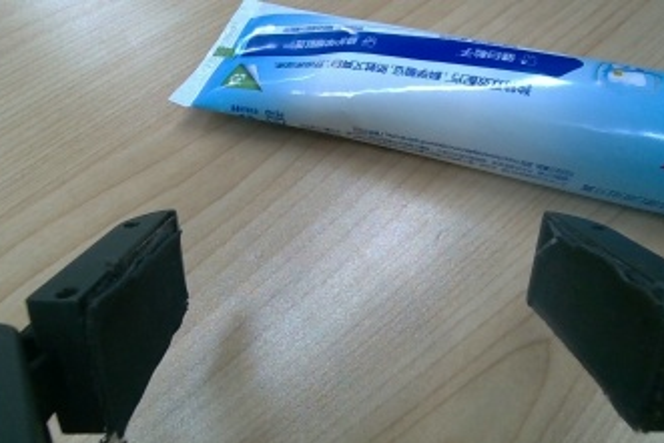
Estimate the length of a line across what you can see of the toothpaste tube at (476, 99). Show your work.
Physical size ~ 3.5 cm
Edges: (463, 163), (489, 43)
Size in pixels = sqrt((489 - 463)**2 + (163 - 43)**2) = 123 px
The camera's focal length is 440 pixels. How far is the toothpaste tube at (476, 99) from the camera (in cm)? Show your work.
Depth = focal length * physical size / size in pixels = 440 * 3.5 / 123 = 12.5 cm
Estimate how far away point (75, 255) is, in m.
0.14
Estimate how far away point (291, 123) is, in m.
0.14
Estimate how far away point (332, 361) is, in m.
0.12
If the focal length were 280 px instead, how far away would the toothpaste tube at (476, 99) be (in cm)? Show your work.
Depth = focal length * physical size / size in pixels = 280 * 3.5 / 123 = 8.0 cm
